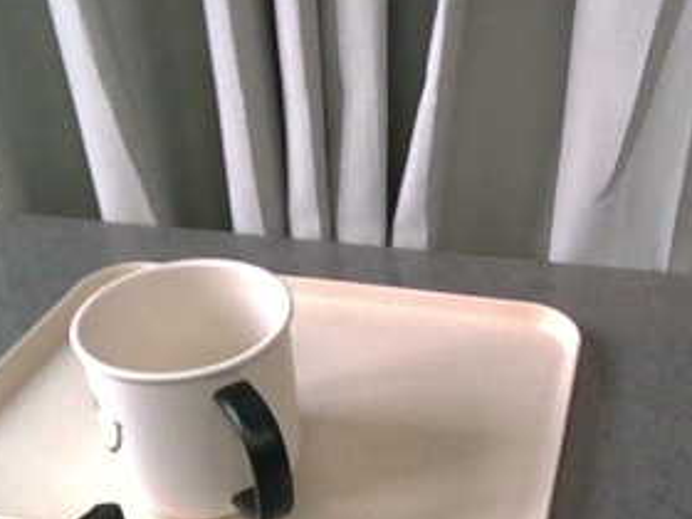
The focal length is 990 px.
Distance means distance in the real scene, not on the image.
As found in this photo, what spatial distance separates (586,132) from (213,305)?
244 millimetres

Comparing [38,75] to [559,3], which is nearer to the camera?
[559,3]

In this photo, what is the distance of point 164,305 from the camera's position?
48.3cm

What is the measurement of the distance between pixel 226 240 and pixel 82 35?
0.527 ft

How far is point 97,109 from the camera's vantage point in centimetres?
68.3

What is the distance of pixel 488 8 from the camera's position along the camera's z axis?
57.7 centimetres

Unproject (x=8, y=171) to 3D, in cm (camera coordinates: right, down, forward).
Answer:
(-24.5, -6.3, 75.8)

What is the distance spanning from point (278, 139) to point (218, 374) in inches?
11.57

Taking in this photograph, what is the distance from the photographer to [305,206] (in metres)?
0.677

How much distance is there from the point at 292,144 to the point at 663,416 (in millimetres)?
297

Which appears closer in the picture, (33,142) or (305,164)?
(305,164)

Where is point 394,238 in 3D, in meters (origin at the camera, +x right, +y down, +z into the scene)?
(0.034, -0.014, 0.674)

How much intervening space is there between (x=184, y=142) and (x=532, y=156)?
9.71 inches

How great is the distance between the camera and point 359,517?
0.444 metres

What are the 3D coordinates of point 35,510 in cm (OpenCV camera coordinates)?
(-14.2, 11.6, 46.5)

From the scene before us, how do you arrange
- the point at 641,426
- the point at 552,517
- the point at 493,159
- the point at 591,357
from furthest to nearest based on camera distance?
the point at 493,159 > the point at 591,357 > the point at 641,426 > the point at 552,517

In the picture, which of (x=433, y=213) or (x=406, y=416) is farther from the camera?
(x=433, y=213)

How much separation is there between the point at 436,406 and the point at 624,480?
107 mm

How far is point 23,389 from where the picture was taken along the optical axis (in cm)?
55.1

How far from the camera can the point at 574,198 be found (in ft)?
1.994

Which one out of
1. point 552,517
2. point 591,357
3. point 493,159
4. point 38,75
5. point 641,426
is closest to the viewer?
point 552,517

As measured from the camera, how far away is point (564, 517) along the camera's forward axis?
435 mm

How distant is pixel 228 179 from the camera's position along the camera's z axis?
0.691 m
